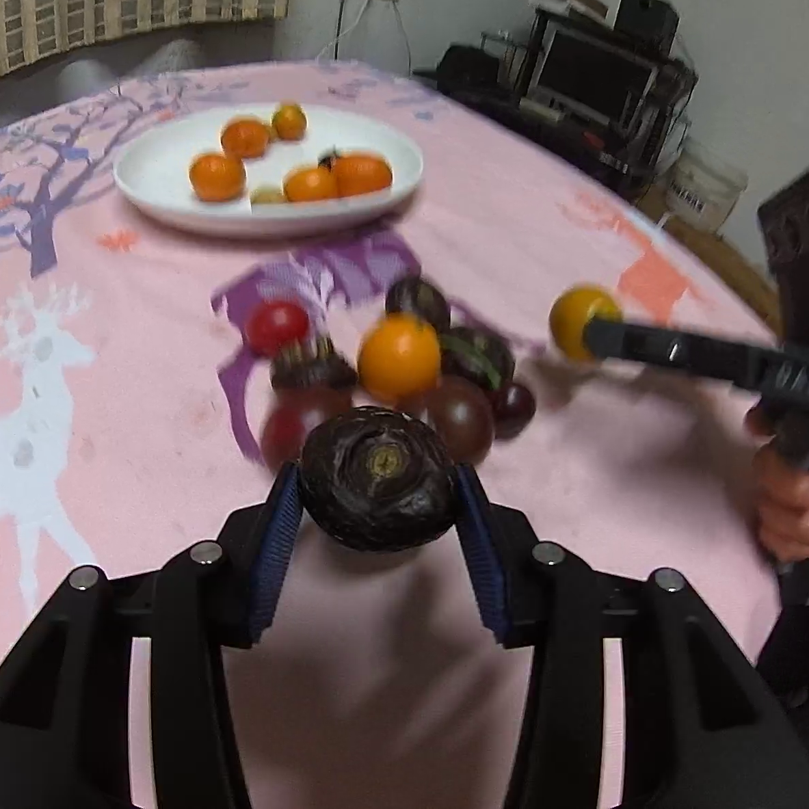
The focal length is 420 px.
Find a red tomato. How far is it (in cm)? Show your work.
Pixel: (277, 323)
Endpoints: (246, 342), (303, 309)
Size in the image = sqrt((303 - 246)^2 + (342 - 309)^2) = 66 px
True size ≈ 3.2 cm
Depth = focal length * true size / size in the image = 420 * 3.2 / 66 = 20.4 cm
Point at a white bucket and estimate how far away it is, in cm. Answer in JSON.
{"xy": [706, 187], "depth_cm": 91.2}
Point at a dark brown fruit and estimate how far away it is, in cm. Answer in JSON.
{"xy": [375, 470], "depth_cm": 12.1}
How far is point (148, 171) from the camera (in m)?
0.29
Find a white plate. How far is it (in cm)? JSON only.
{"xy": [151, 168], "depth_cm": 29.7}
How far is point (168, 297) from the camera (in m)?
0.22
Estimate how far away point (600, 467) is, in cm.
18.4
